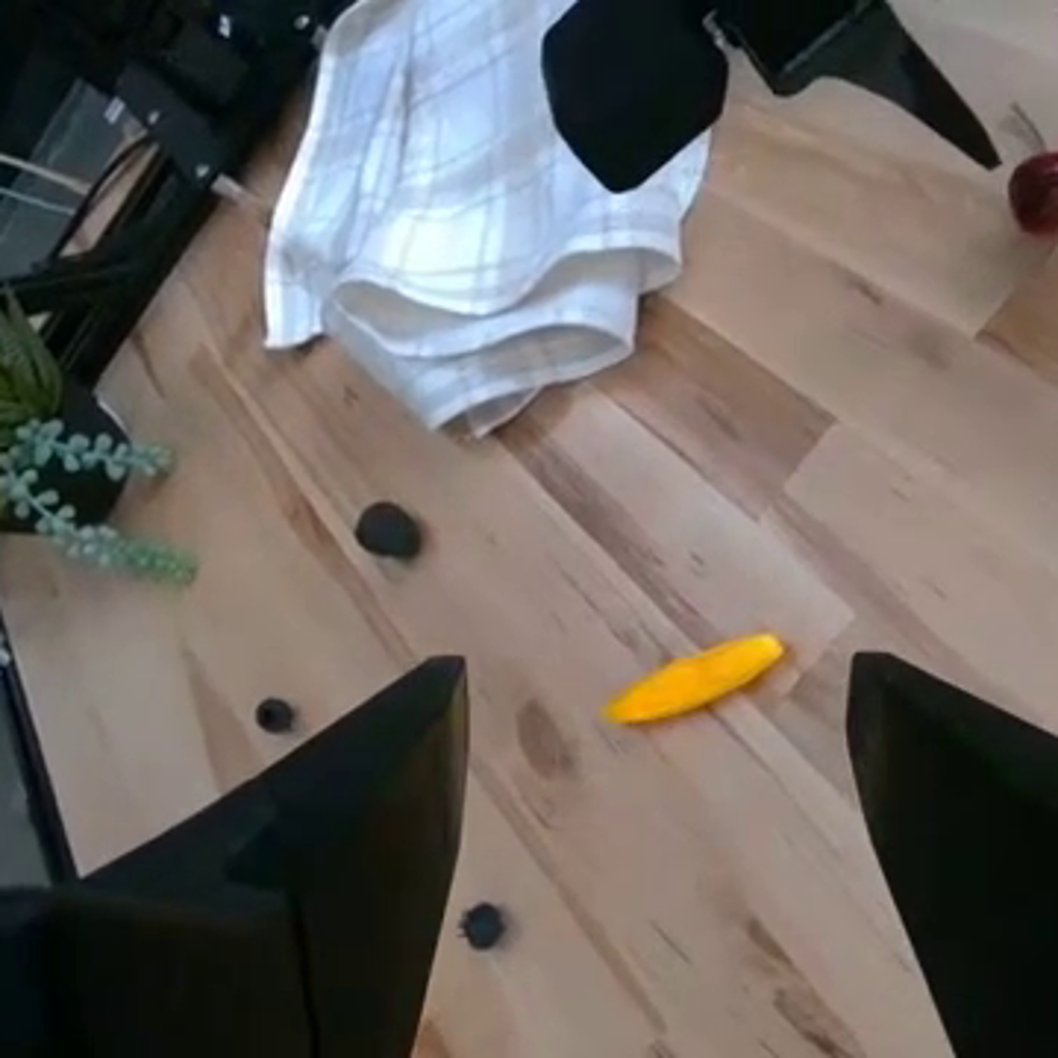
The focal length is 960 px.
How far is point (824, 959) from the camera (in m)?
0.270
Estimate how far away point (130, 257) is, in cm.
60.3
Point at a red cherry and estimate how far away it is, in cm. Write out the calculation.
Pixel: (1047, 177)
Opposite edges: (1046, 154), (1046, 233)
Apparent size = 233 - 154 = 79 px
Physical size ≈ 2.3 cm
Depth = focal length × physical size / apparent size = 960 × 2.3 / 79 = 27.9 cm
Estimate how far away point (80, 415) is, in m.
0.535
